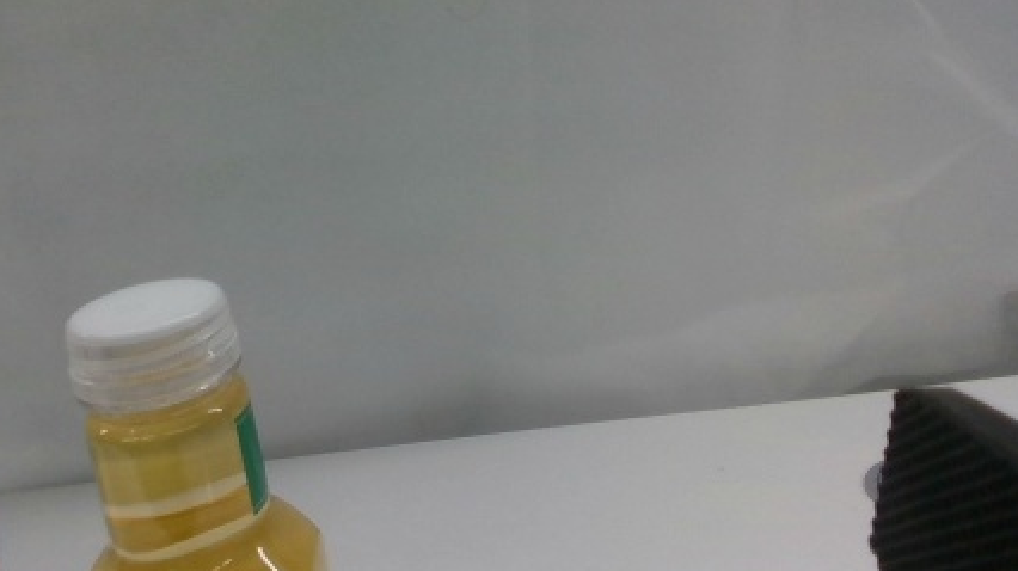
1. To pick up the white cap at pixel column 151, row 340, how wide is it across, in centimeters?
The width of the white cap at pixel column 151, row 340 is 3.7 centimeters.
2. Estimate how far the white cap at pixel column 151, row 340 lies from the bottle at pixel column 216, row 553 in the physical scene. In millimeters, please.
The distance separating the bottle at pixel column 216, row 553 and the white cap at pixel column 151, row 340 is roughly 53 millimeters.
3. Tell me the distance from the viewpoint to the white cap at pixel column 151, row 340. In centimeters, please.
The z-distance from the camera to the white cap at pixel column 151, row 340 is 23.9 centimeters.
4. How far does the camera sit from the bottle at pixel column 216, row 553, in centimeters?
From the viewpoint of this photo, the bottle at pixel column 216, row 553 is 24.8 centimeters away.
